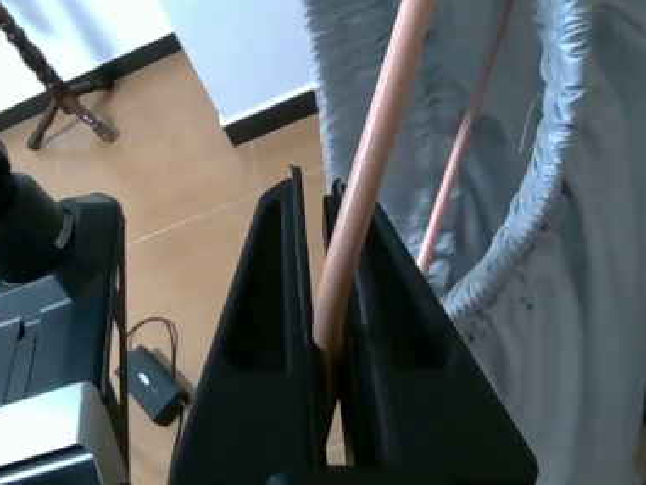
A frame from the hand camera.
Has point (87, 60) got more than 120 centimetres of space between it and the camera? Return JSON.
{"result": true}

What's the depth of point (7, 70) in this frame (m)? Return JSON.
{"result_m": 2.152}

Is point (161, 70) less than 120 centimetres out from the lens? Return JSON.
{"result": false}

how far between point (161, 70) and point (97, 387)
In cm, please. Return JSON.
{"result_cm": 213.2}

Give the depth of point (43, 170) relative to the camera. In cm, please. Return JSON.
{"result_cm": 214.2}

